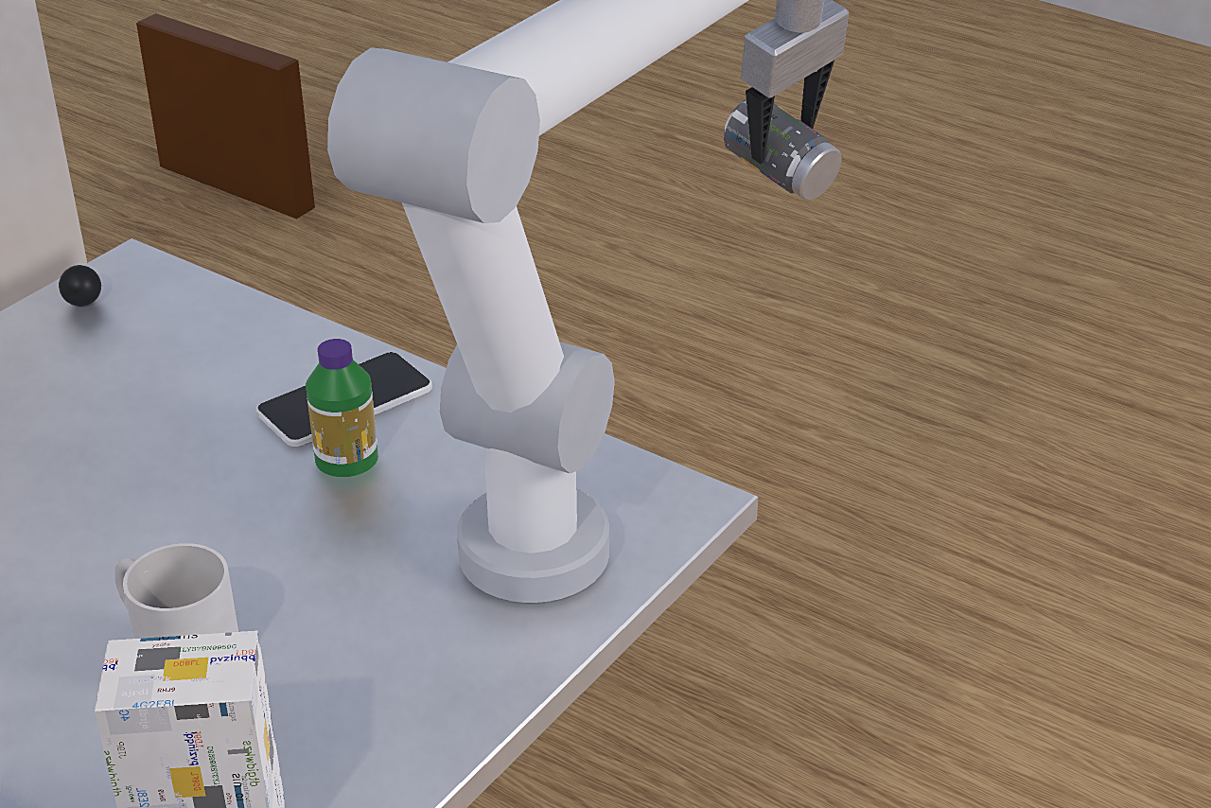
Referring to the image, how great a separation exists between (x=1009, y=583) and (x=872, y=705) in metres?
0.368

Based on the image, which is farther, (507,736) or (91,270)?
(91,270)

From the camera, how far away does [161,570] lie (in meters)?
1.447

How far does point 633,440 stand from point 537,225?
78.3 centimetres

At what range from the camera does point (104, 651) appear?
58.08 inches

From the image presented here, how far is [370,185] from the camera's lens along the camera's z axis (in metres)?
1.219

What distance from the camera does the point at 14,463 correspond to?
66.21 inches

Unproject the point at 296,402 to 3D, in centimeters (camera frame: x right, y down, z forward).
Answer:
(-29.5, -0.1, 174.3)

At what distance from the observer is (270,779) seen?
49.81 inches

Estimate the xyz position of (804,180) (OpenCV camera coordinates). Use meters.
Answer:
(0.200, -0.225, 1.836)

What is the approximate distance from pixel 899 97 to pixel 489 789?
2334 millimetres

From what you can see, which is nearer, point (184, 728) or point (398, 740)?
point (184, 728)

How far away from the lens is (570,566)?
4.940 feet

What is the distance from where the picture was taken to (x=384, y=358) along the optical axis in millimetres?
1804

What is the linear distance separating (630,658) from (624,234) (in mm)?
1275

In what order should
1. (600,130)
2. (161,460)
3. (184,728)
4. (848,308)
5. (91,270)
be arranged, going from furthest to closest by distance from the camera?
(600,130) → (848,308) → (91,270) → (161,460) → (184,728)

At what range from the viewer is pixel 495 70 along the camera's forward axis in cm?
123.7
